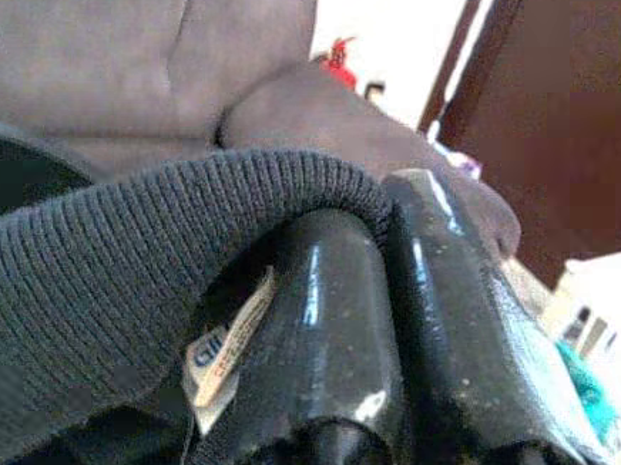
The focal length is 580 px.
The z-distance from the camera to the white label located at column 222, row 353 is 79 mm.
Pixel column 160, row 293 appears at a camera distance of 78 mm.
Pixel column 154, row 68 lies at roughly 918 mm from the camera.
